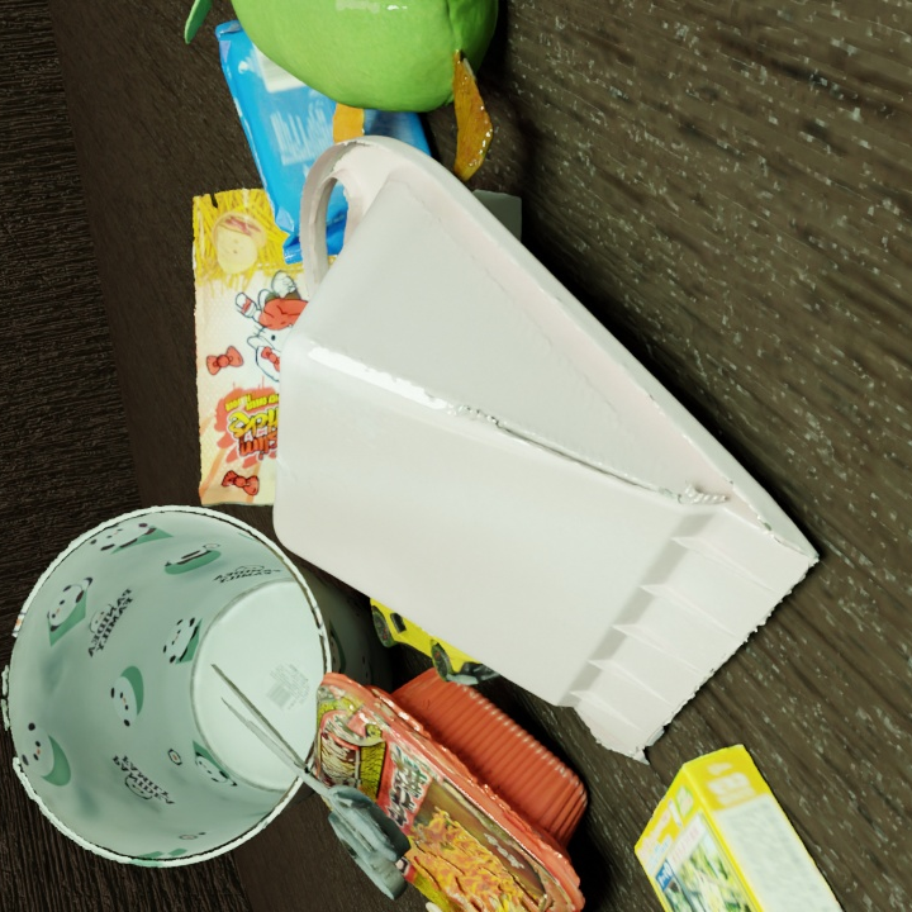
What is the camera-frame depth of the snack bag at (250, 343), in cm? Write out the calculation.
Edges: (246, 189), (254, 506)
Physical size across the view ≈ 21.1 cm
Size in the image = √((254 - 246)² + (506 - 189)²) = 317 px
Focal length ≈ 1160 px
Depth = focal length · physical size / size in the image = 1160 · 21.1 / 317 = 77.2 cm
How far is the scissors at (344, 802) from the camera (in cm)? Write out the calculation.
Edges: (211, 663), (403, 892)
Physical size across the view ≈ 17.5 cm
Size in the image = √((403 - 211)² + (892 - 663)²) = 299 px
Depth = focal length · physical size / size in the image = 1160 · 17.5 / 299 = 67.9 cm
